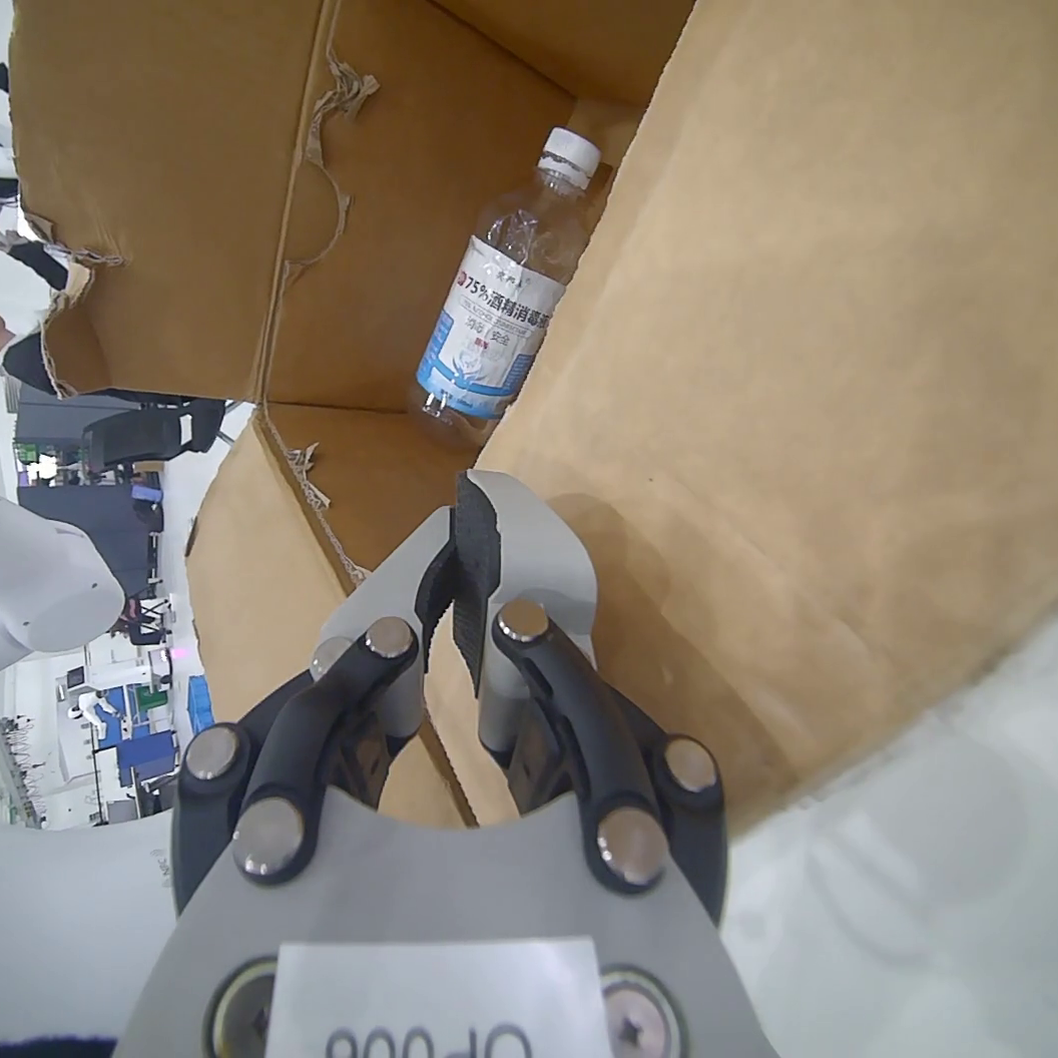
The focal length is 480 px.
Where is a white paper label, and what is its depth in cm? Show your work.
Position in the image: (491, 329)
Endpoints: (456, 407), (518, 263)
Size in the image = √((518 − 456)² + (407 − 263)²) = 157 px
Real size ≈ 8.6 cm
Distance = focal length × real size / size in the image = 480 × 8.6 / 157 = 26.3 cm
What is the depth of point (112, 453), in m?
1.409
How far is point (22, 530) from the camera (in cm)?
40.7
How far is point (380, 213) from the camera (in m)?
0.266
